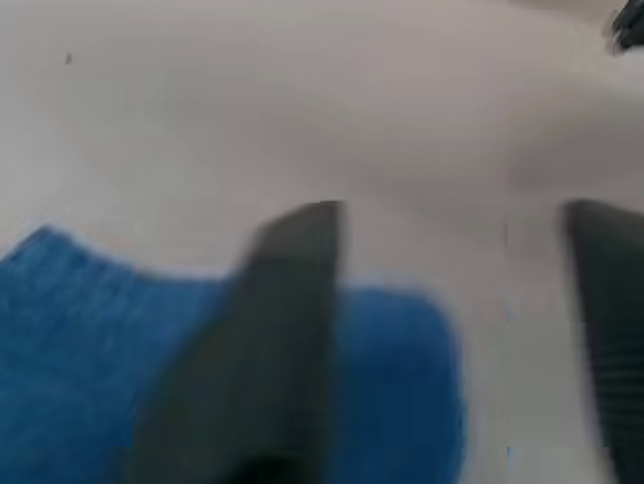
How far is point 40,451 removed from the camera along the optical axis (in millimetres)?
129

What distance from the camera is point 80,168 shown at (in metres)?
0.172

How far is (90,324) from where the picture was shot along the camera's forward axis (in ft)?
0.471

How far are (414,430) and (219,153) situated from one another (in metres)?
0.081

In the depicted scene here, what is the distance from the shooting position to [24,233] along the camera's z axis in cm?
15.9

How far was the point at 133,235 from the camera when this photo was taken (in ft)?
0.524

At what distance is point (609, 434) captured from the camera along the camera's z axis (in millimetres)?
83

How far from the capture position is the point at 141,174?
0.171m

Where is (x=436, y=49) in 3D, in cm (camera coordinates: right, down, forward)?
(3.1, -5.3, 20.5)

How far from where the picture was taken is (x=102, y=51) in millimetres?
200

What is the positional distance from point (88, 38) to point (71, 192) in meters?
0.058

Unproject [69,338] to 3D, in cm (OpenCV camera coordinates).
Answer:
(-4.5, 1.7, 14.2)

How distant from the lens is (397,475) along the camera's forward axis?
0.122m

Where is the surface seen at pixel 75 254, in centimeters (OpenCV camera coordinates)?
(-4.8, 0.2, 15.4)

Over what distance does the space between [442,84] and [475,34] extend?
2.7 centimetres
